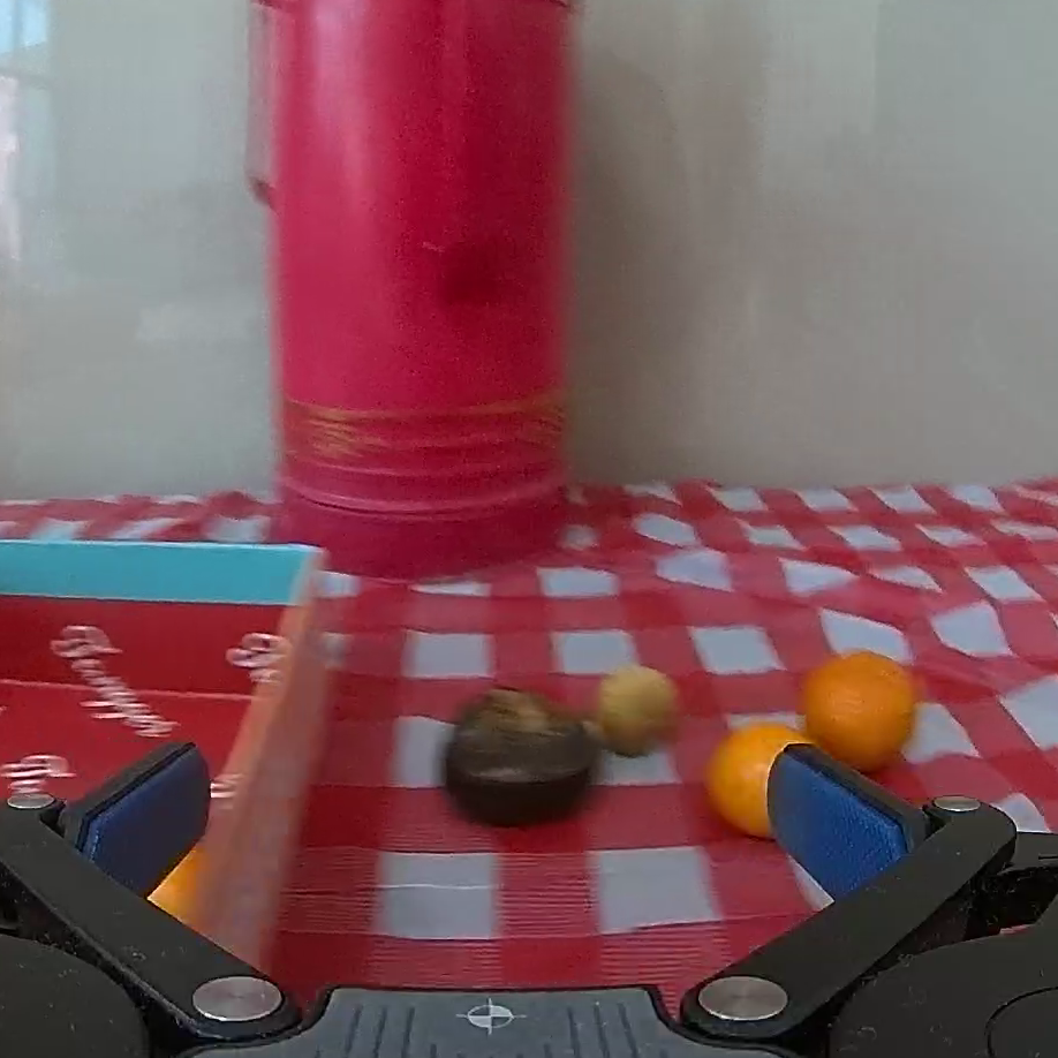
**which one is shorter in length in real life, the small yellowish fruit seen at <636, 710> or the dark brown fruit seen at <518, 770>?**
the small yellowish fruit

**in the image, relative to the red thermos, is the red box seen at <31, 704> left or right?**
left

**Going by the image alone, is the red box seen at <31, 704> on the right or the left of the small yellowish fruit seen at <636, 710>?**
left

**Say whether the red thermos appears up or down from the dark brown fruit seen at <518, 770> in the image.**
up

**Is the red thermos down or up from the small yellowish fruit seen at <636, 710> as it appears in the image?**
up

